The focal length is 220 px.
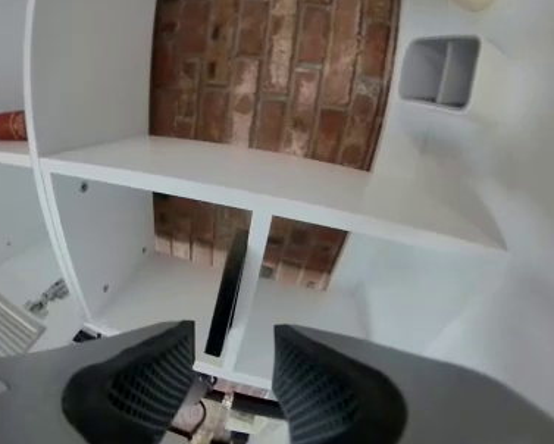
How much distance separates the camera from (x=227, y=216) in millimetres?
533

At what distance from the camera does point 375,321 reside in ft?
1.31

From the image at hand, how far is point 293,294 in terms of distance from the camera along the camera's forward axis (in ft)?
1.58

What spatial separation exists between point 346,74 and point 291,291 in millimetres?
463

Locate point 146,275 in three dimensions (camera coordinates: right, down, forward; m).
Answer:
(-0.272, 0.117, 0.410)

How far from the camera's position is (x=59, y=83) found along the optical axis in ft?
0.50

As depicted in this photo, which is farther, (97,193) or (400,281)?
(400,281)

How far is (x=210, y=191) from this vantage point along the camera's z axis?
6.66 inches

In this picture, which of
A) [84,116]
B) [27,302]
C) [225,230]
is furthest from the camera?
[225,230]

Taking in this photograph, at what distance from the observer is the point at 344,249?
1.537 feet

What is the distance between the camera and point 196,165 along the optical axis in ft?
0.70

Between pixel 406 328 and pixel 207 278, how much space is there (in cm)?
38.1

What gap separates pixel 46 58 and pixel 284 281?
0.66 meters

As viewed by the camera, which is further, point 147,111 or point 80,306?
point 147,111

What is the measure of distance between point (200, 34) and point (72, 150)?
1.159 feet

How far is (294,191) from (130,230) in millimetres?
340

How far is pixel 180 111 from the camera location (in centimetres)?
42.2

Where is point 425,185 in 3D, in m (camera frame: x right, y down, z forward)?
(0.246, -0.057, 0.346)

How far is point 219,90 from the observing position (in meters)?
0.41

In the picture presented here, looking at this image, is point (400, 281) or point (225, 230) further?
point (225, 230)

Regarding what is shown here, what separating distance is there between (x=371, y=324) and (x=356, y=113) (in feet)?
1.35

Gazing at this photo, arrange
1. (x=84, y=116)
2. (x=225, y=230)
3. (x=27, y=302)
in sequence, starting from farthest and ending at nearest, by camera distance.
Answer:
(x=225, y=230) > (x=27, y=302) > (x=84, y=116)

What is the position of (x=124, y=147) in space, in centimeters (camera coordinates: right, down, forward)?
(-20.2, -10.3, 24.5)
